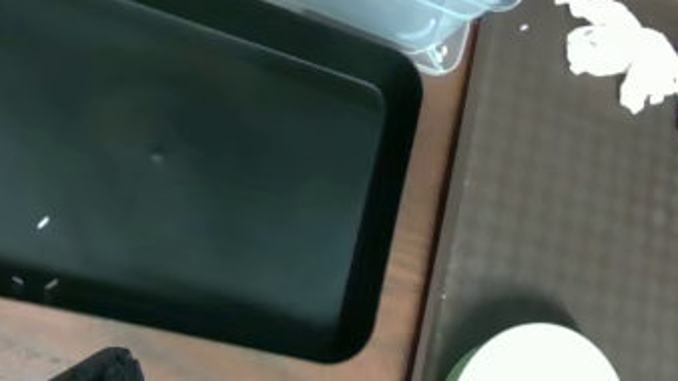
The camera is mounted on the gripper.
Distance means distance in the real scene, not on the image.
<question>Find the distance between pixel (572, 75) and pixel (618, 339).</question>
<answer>191 millimetres.</answer>
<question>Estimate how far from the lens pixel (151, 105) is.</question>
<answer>384 millimetres.</answer>
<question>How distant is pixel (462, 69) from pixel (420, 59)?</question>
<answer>34 millimetres.</answer>
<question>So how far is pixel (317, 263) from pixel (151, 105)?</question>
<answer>132 millimetres.</answer>
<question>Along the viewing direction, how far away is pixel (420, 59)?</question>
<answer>428 millimetres.</answer>
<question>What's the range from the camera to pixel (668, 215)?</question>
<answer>463 millimetres.</answer>
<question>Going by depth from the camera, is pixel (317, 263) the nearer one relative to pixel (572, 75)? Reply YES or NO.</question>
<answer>YES.</answer>
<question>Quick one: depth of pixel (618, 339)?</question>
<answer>433 millimetres.</answer>
